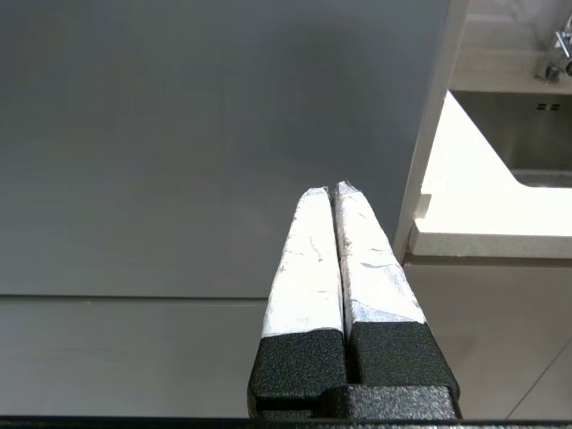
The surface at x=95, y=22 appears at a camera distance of 9in.
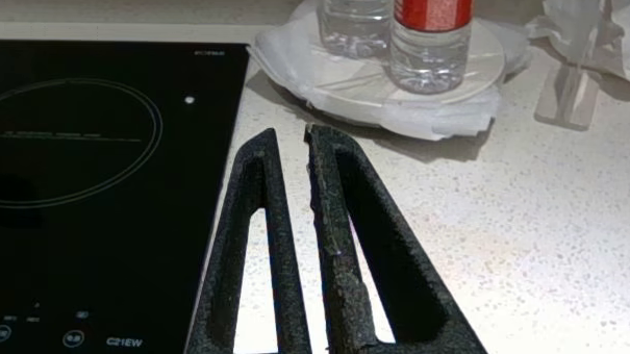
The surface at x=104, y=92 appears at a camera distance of 23in.
